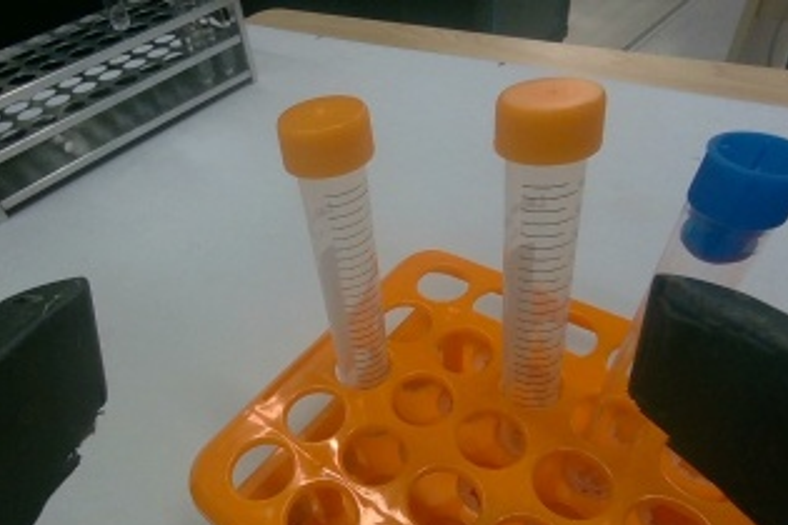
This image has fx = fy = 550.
Operator: quick depth q: does the orange plastic rack at (399, 491) need to go farther from the cam or closer to the cam to get to the blue cap at (756, 173)?
Robot: closer
Operator: In terms of width, is the blue cap at (756, 173) smaller than 1 inch? (yes/no)
Robot: yes
Operator: Compared with the blue cap at (756, 173), is the orange-capped tube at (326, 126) on the right or the left in the picture?
Robot: left
Operator: Pretend the robot grabs the blue cap at (756, 173) and brings it to the orange plastic rack at (399, 491). Does the gripper carry it left or right in the frame?
Robot: left
Operator: In the image, to move the orange plastic rack at (399, 491) to the blue cap at (756, 173), is the direction down or up?
Robot: up
Operator: The orange plastic rack at (399, 491) won't move. To reach it, does the orange-capped tube go up or down in the image?
Robot: down
